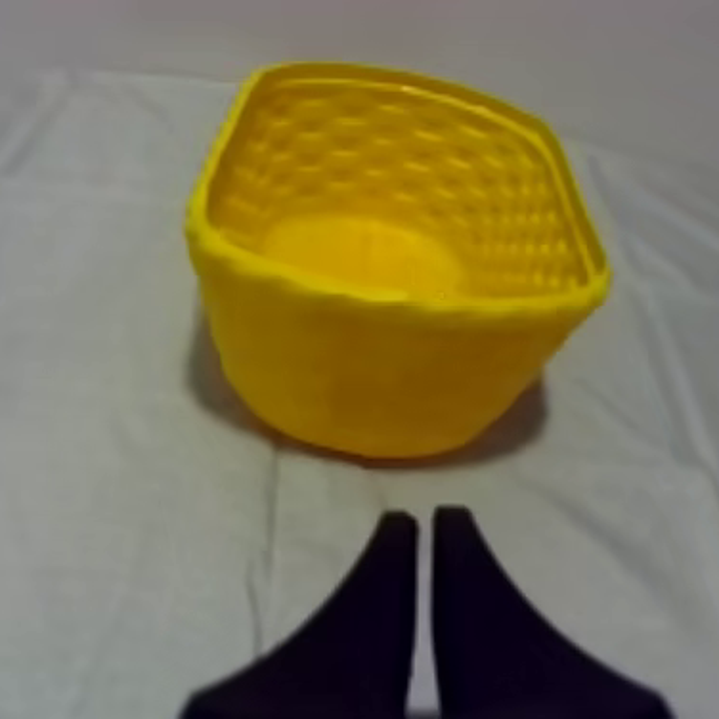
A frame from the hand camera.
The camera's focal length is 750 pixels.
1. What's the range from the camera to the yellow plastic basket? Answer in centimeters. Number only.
44.9
